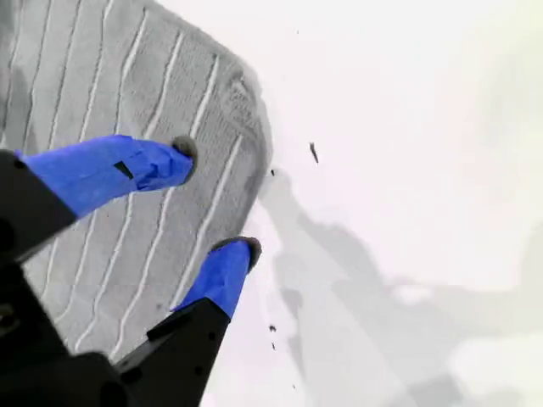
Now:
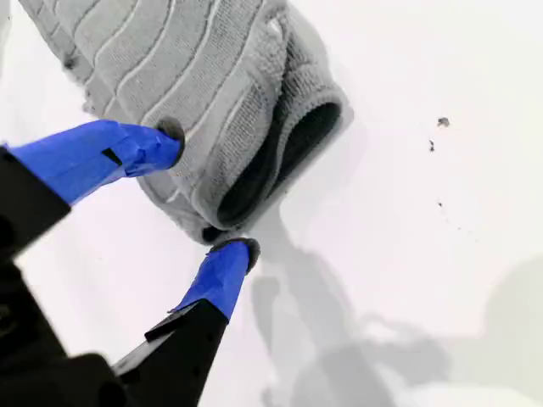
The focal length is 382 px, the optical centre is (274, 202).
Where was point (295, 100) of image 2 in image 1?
moved
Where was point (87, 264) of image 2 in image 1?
out of view
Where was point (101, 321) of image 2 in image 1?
out of view
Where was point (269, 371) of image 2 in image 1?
out of view
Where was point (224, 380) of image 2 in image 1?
out of view
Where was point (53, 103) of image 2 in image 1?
out of view
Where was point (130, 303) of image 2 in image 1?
out of view
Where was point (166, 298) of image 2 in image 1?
out of view
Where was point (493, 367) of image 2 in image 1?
out of view
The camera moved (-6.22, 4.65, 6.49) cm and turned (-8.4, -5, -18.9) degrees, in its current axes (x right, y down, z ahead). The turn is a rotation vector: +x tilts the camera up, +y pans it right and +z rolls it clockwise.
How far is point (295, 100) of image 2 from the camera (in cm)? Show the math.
Same point in image 1: it moved, so can't triangulate
Estimated depth ≈ 14.0 cm
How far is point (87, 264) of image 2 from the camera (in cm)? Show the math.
Same point in image 1: out of view, so can't triangulate
Estimated depth ≈ 26.8 cm
